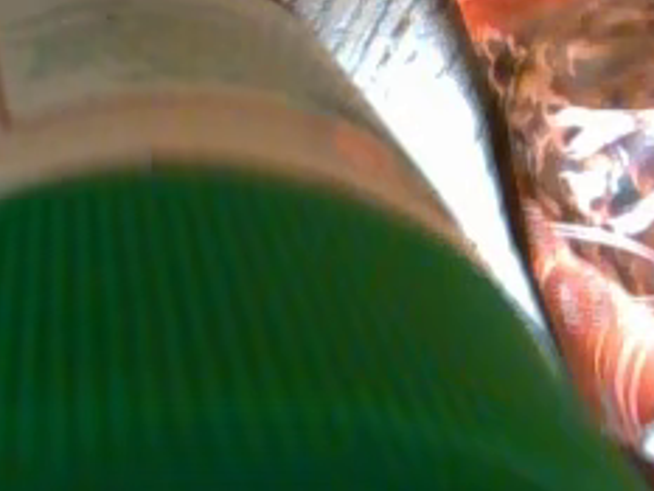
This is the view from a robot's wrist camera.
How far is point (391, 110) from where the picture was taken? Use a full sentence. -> The distance from the camera to point (391, 110) comes out to 130 mm.
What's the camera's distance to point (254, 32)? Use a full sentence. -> The camera is separated from point (254, 32) by 100 mm.
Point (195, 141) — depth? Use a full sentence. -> Point (195, 141) lies at roughly 73 mm from the camera.
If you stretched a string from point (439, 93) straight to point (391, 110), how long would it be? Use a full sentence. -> Measured in 3D, the distance from point (439, 93) to point (391, 110) is 7 mm.
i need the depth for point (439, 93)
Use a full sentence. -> Point (439, 93) lies at roughly 131 mm from the camera.
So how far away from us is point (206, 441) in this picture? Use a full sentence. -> The camera sees point (206, 441) at a depth of 53 mm.
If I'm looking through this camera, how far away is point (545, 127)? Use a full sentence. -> Point (545, 127) sits 126 mm from the camera.
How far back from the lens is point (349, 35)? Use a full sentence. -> The z-distance from the camera to point (349, 35) is 123 mm.
